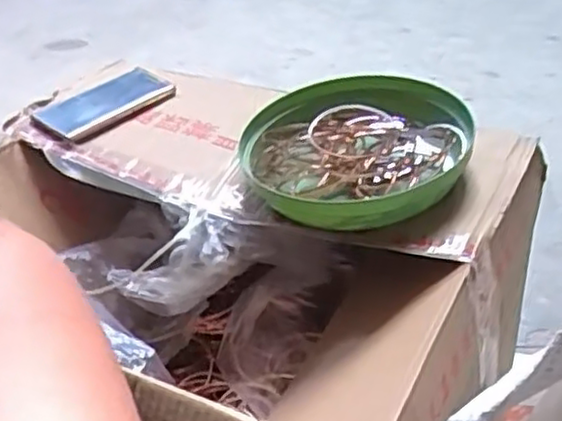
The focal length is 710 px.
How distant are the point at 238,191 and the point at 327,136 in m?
0.112

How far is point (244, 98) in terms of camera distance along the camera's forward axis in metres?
0.850

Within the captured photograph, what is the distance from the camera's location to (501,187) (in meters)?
0.687

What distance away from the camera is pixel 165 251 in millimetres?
733

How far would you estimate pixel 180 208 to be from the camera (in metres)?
0.730

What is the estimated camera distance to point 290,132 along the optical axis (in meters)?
0.768

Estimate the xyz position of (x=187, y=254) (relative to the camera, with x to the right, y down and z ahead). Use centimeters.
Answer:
(-9.4, 4.4, 71.9)

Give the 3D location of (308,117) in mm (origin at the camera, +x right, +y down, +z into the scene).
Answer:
(32, -108, 833)

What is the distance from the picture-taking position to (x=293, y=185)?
73.0 cm

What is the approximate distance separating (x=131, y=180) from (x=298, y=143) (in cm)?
18.2

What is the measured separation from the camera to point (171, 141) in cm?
81.7

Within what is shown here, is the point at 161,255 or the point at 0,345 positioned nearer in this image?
the point at 0,345

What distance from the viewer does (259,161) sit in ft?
2.502

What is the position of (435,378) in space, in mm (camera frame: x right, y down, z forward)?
(116, 126, 529)

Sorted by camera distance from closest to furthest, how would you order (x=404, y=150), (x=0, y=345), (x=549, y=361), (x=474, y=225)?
1. (x=0, y=345)
2. (x=549, y=361)
3. (x=474, y=225)
4. (x=404, y=150)

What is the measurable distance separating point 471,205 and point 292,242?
177 mm

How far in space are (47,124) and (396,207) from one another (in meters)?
0.419

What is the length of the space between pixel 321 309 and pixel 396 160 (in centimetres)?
19.1

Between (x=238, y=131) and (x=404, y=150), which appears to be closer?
(x=404, y=150)

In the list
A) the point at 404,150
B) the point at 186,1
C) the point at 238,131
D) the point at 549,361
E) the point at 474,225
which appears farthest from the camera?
the point at 186,1

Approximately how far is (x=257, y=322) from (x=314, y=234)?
0.522 ft

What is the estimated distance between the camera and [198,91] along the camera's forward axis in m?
0.891
